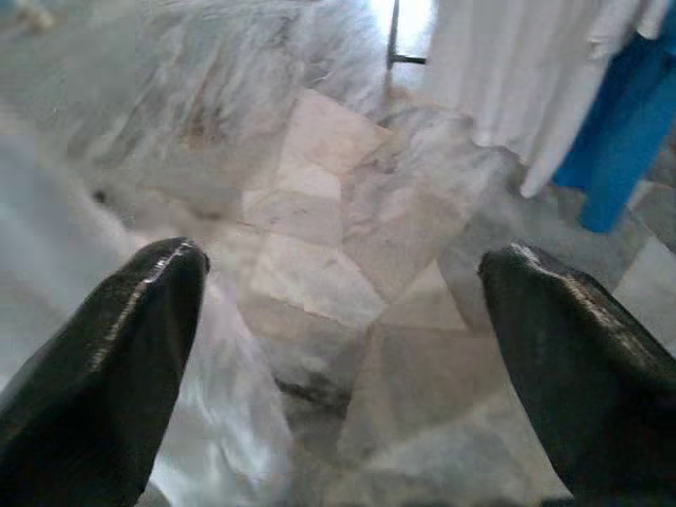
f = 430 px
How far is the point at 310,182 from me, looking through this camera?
104.4 cm
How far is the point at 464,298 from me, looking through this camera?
86.0 cm
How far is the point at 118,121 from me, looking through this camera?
122.1 cm
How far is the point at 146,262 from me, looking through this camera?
8.2 cm
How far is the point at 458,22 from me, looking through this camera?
78.1 cm
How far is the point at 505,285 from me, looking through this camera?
9.1 cm
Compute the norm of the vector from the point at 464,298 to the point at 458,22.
52.2 cm
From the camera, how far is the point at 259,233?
96.7 cm
